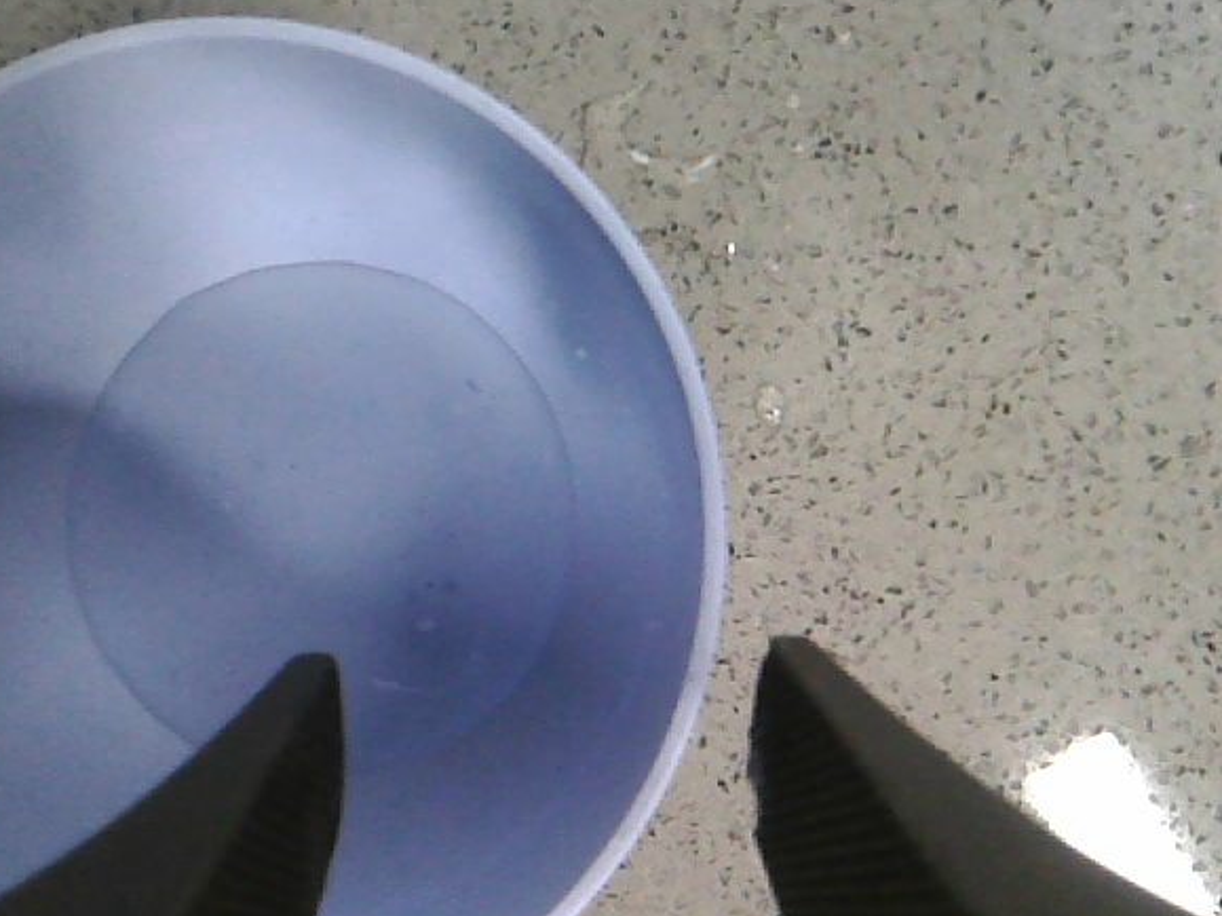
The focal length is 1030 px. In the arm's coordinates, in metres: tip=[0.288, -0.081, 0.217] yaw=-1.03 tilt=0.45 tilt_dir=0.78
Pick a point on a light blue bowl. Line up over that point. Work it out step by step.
Light blue bowl: at (273, 355)
Spot straight below the gripper: (597, 656)
Gap right in the picture ≈ -0.065 m
Gap up in the picture ≈ 0.058 m
Picture right, in the arm's axes = (cos(yaw), sin(yaw)) = (cos(-1.03), sin(-1.03)) = (0.515, -0.857)
Picture up, in the arm's axes = (-sin(yaw), cos(yaw)) = (0.857, 0.515)
Move = gap right · picture right + gap up · picture up = -0.065 · (0.515, -0.857) + 0.058 · (0.857, 0.515) = (0.016, 0.086) m
Goal = tip + move = (0.288, -0.081) + (0.016, 0.086) = (0.304, 0.005) m
Distance to move = √(0.016² + 0.086²) = 0.087 m
Lined up already (within 0.02 m)? 0.087 ≥ 0.02, so no
